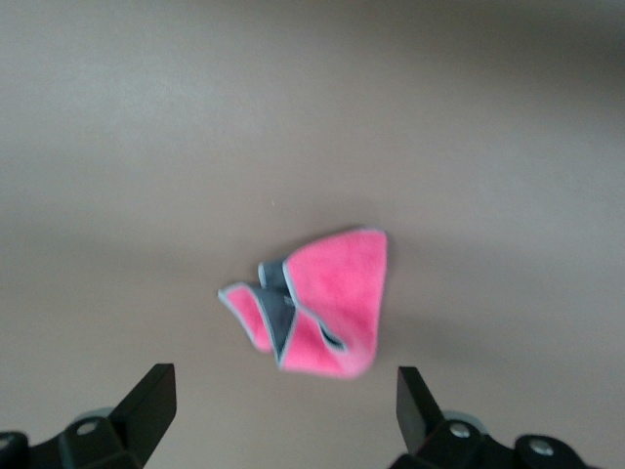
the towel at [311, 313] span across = 16.1cm
